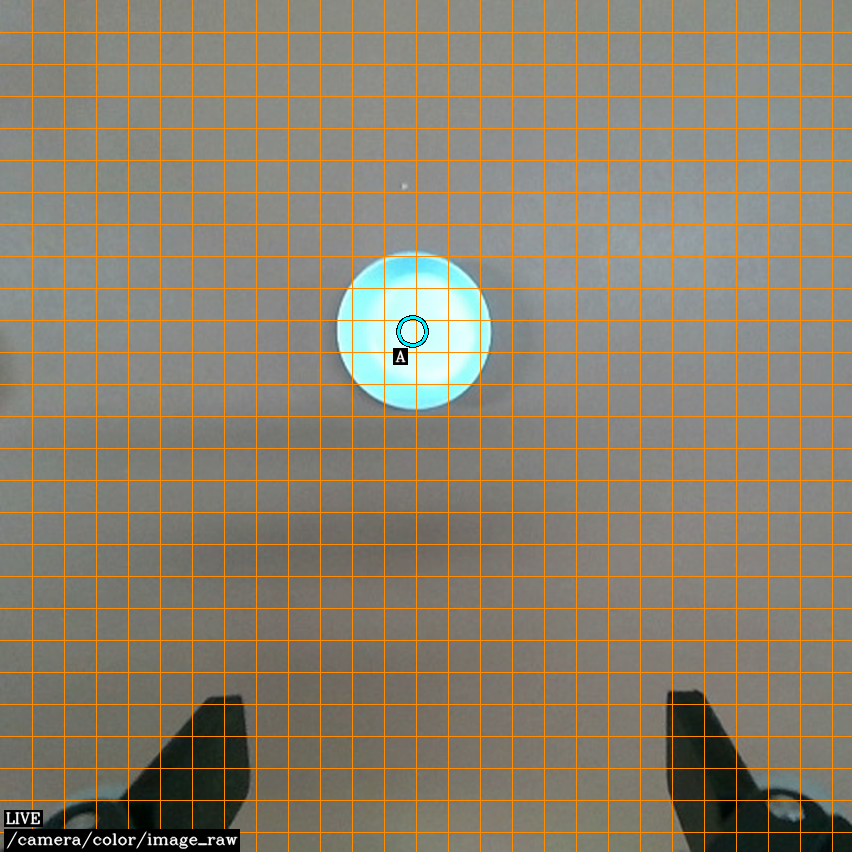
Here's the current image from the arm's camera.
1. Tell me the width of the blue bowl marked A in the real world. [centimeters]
12.3 centimeters.
